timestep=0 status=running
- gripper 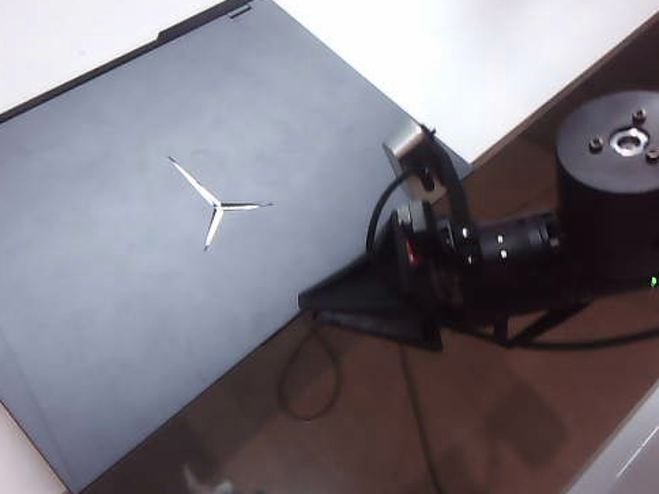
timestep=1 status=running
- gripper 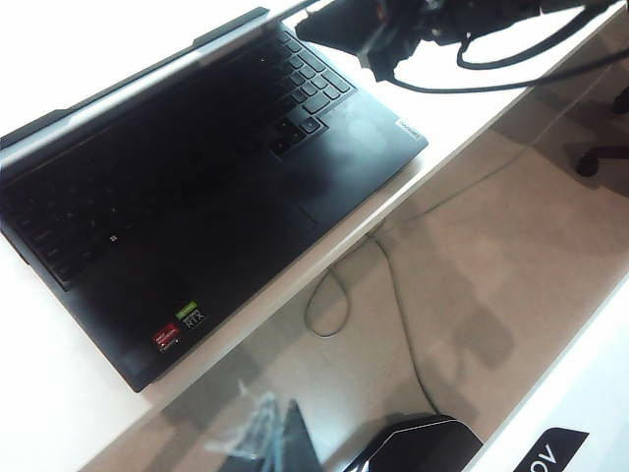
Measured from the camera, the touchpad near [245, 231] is 39.0 cm away.
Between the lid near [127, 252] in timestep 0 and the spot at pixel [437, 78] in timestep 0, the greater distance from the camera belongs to the spot at pixel [437, 78] in timestep 0.
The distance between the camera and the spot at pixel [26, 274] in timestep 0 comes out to 38.2 cm.
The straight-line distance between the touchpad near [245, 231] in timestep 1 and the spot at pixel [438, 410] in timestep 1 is 90.8 cm.
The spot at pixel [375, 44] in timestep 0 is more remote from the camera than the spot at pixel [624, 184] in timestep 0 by 31.1 cm.
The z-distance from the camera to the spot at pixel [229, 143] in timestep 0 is 46.6 cm.
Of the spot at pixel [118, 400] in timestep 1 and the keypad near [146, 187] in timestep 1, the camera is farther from the keypad near [146, 187] in timestep 1.
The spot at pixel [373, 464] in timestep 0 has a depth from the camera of 112.8 cm.
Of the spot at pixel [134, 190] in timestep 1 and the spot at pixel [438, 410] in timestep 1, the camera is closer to the spot at pixel [134, 190] in timestep 1.
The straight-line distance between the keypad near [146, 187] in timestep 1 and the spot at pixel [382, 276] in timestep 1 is 92.7 cm.
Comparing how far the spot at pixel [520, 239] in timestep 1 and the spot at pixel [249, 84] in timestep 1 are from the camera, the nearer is the spot at pixel [249, 84] in timestep 1.
